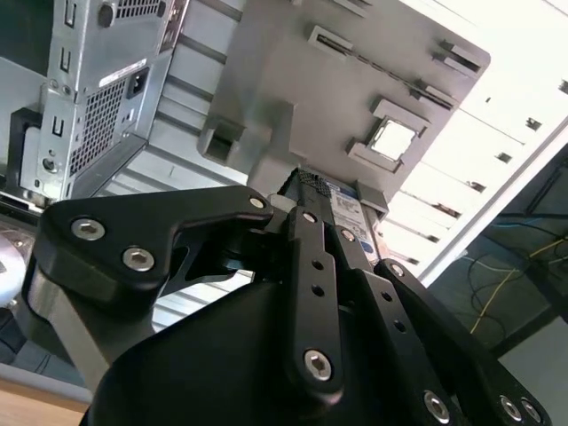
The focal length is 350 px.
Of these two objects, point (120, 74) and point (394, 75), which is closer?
point (120, 74)

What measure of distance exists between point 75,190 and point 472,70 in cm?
33.7

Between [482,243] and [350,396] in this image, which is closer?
[350,396]

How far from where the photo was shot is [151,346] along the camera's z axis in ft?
0.20

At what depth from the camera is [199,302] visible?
1.647 feet

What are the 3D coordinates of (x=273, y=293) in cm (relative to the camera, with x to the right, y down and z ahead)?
(-0.2, 2.1, 9.0)

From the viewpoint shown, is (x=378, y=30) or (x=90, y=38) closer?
(x=90, y=38)

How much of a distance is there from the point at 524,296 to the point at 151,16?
72.48 inches

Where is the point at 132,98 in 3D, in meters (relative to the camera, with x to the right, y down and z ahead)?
(-0.135, -0.101, 0.315)

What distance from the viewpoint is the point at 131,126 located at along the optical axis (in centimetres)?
34.5

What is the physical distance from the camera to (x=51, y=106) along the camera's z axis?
0.18m

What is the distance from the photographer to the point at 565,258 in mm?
1413

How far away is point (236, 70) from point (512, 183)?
32.0 cm

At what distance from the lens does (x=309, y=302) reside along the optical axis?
81mm

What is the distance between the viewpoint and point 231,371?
2.56 inches

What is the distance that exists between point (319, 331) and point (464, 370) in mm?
48

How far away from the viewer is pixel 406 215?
16.28 inches

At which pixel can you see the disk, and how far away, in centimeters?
(345, 202), 34.2 centimeters
